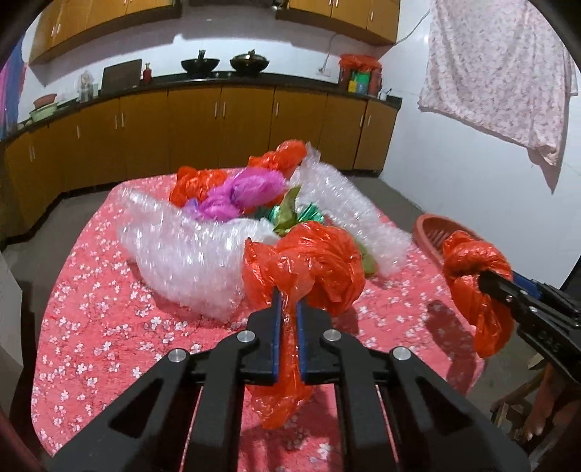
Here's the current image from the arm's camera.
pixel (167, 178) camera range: 17 inches
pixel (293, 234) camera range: 6 inches
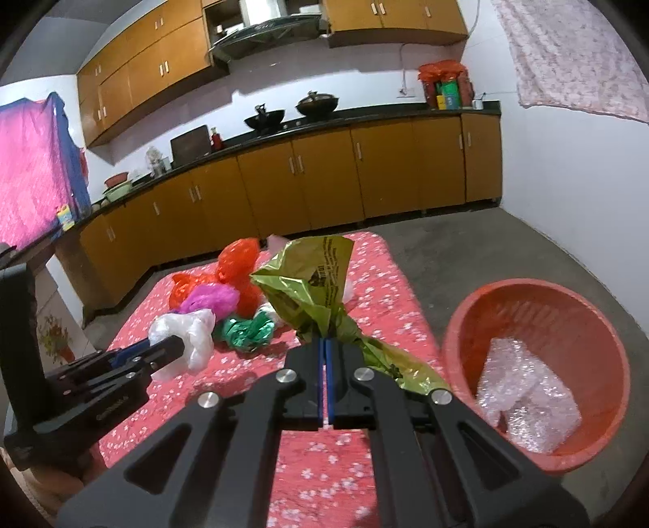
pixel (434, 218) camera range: 64 inches
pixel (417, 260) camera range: 50 inches
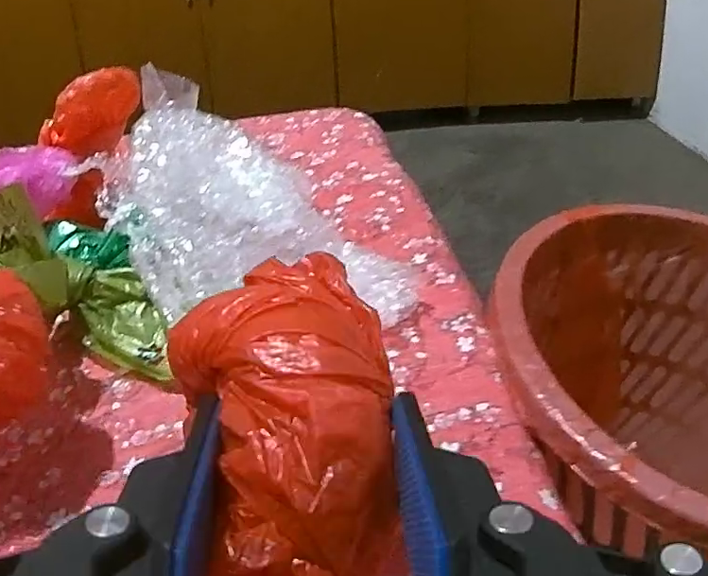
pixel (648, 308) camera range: 16 inches
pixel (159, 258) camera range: 10 inches
